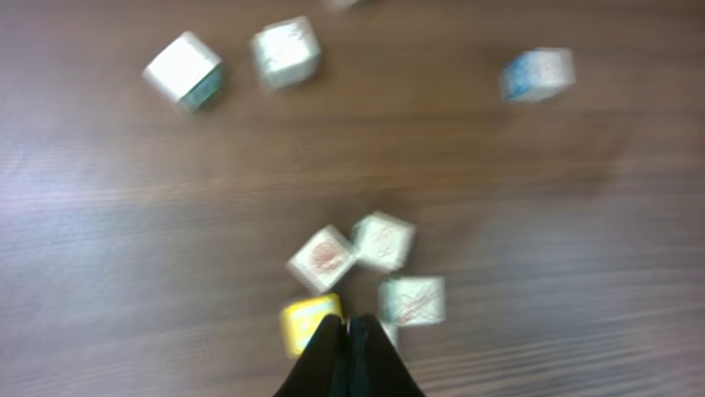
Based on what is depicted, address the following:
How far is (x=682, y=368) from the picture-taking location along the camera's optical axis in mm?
304

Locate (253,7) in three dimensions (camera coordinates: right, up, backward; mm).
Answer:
(-76, 146, -289)

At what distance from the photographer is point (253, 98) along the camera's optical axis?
27.8 centimetres

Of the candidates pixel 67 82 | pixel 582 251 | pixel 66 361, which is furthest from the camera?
pixel 582 251

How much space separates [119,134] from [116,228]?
65mm

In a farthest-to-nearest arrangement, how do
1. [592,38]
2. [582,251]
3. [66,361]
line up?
[592,38] > [582,251] > [66,361]

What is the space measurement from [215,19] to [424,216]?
0.705ft

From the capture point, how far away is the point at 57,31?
262 millimetres

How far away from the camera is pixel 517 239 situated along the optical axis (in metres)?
0.296

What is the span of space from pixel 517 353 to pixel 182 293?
0.243 meters

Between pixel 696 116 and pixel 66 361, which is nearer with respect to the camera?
pixel 66 361

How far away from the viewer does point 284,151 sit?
275 millimetres

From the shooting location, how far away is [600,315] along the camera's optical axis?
0.299m

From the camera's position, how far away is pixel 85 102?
257 millimetres

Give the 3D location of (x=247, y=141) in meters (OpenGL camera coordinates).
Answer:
(-0.075, 0.041, -0.272)

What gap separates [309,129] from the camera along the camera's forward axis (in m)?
0.281

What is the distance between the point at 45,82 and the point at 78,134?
0.043 metres

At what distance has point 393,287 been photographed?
0.249 metres

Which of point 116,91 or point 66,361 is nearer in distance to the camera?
point 66,361

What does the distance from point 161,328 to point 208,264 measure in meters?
0.049

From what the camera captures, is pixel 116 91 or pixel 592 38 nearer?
pixel 116 91

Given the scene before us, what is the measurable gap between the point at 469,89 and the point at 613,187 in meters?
0.150

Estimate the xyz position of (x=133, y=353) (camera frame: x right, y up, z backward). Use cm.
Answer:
(-13.9, -9.8, -23.9)
